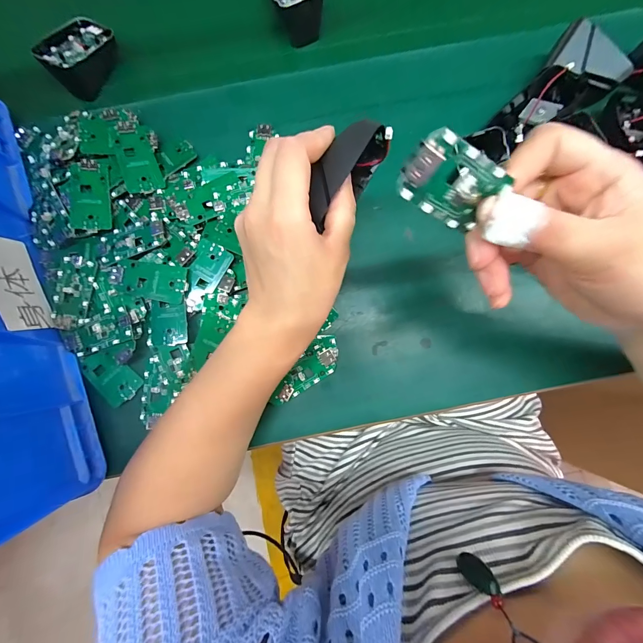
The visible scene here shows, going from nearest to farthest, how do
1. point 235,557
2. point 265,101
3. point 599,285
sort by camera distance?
point 599,285, point 235,557, point 265,101

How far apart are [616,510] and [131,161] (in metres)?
0.45

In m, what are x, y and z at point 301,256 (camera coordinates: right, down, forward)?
(-0.011, -0.036, 0.172)

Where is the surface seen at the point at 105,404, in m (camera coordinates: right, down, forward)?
(-0.192, 0.073, 0.278)

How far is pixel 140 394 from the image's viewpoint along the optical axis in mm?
283

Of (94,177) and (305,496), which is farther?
(305,496)

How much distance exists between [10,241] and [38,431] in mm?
165

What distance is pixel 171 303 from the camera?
274mm

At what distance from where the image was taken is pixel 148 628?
163 millimetres

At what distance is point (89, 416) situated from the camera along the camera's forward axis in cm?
27.3

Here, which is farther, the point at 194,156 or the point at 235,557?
the point at 194,156

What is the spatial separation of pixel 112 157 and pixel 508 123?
368mm

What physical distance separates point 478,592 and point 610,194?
8.58 inches

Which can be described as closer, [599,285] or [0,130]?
[599,285]

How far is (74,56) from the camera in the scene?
29.2 cm

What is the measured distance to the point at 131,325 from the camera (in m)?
0.27

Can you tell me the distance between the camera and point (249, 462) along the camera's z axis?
3.309 feet

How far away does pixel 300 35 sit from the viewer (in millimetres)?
318

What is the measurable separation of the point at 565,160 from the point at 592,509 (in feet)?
0.71

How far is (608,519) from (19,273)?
1.549 ft

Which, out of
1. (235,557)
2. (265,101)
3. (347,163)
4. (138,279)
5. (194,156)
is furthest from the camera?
(265,101)

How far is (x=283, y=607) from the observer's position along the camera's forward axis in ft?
0.57

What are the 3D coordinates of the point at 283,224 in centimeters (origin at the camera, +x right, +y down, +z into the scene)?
(-2.0, -5.1, 16.4)
